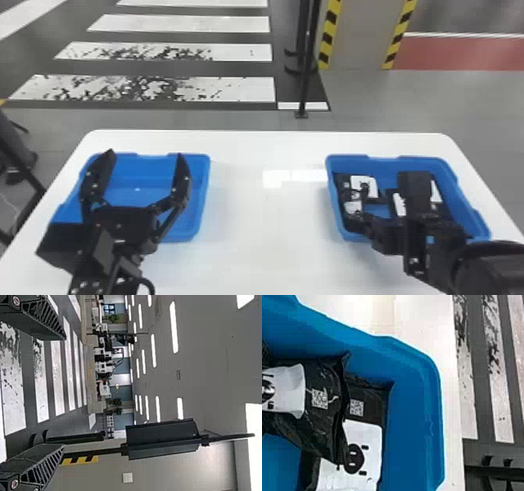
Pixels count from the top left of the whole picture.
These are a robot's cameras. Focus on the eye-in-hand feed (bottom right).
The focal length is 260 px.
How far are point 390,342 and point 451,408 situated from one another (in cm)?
18.8

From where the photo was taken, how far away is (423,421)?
254 mm

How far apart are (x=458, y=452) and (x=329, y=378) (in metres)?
0.254

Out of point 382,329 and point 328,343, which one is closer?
point 328,343

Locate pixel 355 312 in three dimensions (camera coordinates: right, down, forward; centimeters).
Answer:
(-4.1, -8.7, 27.1)

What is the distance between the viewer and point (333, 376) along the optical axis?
7.20 inches

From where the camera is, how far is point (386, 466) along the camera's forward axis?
26.0cm

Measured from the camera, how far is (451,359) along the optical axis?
0.396 m

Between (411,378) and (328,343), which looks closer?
(328,343)

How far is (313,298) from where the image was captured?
0.763 ft

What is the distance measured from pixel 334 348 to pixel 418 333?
179 millimetres

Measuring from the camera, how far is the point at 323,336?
0.180 meters

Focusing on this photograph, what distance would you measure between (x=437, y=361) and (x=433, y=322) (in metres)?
0.058

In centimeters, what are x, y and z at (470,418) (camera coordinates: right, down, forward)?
(53.2, 18.0, 190.1)

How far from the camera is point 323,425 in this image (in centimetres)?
17.5

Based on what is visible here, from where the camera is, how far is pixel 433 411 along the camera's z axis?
0.829ft

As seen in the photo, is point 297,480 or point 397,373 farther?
point 397,373
